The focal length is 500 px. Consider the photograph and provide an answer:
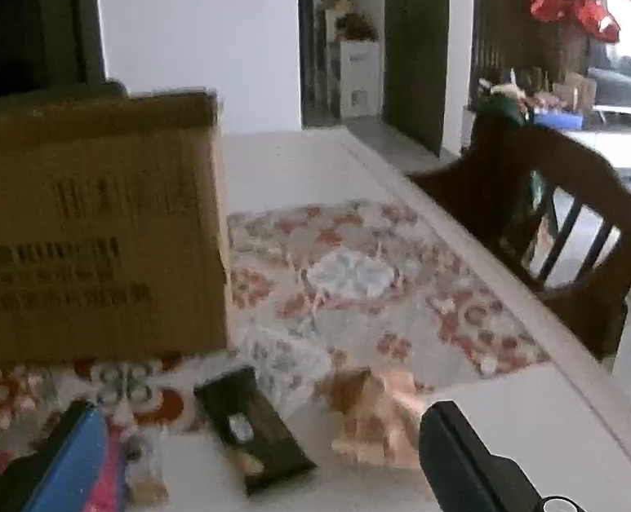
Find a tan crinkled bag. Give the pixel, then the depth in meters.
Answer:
(375,407), 0.241 meters

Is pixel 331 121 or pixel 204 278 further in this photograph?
pixel 331 121

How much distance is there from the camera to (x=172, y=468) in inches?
9.71

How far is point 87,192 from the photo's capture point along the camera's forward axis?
0.255 meters

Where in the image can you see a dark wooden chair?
[549,204]

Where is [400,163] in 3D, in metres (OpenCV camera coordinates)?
(0.506, -0.545, 2.918)

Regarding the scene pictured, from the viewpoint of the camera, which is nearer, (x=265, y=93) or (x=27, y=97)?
(x=27, y=97)

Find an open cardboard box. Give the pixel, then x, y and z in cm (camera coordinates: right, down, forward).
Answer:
(60, 237), at (-14.6, -1.1, 26.4)

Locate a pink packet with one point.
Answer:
[103,493]

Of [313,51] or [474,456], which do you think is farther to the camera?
[313,51]

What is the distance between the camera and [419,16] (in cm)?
292.9

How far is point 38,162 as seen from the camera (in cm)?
24.0

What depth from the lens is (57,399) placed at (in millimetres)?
283

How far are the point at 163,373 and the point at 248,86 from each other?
4.360 feet

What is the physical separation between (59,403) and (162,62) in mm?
1324

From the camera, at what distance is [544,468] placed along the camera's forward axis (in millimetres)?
247

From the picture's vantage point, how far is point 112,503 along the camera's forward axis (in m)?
0.206

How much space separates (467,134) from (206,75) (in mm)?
1603

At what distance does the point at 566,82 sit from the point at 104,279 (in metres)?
2.783

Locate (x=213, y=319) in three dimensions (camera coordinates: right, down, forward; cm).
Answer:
(-6.4, 4.0, 31.2)

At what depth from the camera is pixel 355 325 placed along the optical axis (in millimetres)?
363

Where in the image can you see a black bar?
[255, 431]
